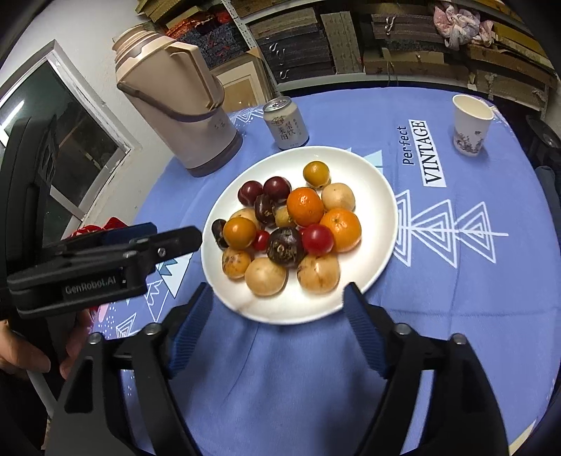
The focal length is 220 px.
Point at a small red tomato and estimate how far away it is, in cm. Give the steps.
Position in the image: (318, 241)
Edges: (313, 223), (322, 255)
Apparent size = sqrt((322 - 313)^2 + (255 - 223)^2) = 33 px
Actual size: about 3.1 cm
Depth = focal length * actual size / apparent size = 220 * 3.1 / 33 = 20.7 cm
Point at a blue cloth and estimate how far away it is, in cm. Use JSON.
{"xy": [259, 404], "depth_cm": 18.2}
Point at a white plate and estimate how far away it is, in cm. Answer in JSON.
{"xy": [293, 306], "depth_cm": 22.2}
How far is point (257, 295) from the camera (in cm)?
23.6
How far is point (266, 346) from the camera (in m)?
0.219
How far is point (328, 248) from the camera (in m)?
0.196
